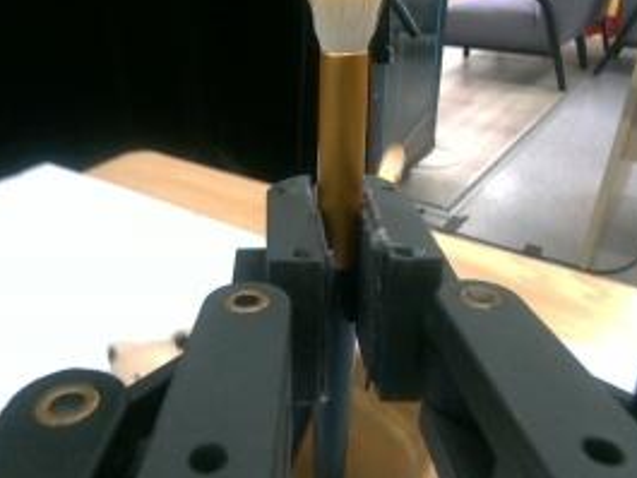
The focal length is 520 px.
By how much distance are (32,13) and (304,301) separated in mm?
1229

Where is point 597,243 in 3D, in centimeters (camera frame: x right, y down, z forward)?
(78.7, 1.4, 151.1)

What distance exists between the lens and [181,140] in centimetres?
143.3

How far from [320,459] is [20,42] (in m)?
1.203

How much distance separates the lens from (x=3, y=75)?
1033mm

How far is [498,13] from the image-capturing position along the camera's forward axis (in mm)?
2871

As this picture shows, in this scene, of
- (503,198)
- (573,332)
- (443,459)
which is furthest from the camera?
(503,198)

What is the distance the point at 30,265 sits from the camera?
1.101 ft

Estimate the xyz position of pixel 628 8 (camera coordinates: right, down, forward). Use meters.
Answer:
(1.964, -1.466, 3.382)

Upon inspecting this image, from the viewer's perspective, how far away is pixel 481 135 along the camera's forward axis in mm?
2367

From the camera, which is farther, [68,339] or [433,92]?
[433,92]

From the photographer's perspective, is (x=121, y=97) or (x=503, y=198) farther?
(x=503, y=198)

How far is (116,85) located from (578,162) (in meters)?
1.730

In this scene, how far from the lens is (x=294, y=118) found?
52.26 inches

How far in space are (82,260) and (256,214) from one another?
0.137 meters

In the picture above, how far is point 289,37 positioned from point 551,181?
3.956 ft

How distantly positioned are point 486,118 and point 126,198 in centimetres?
240.1

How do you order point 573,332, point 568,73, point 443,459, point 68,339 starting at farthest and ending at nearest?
point 568,73
point 573,332
point 68,339
point 443,459

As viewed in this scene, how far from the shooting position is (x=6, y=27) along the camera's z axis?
3.321 ft

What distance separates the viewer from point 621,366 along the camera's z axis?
0.256 m

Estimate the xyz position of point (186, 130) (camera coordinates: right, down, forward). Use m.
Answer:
(-0.365, -0.298, 1.424)

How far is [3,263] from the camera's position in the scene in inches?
13.29

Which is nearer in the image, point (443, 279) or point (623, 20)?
point (443, 279)
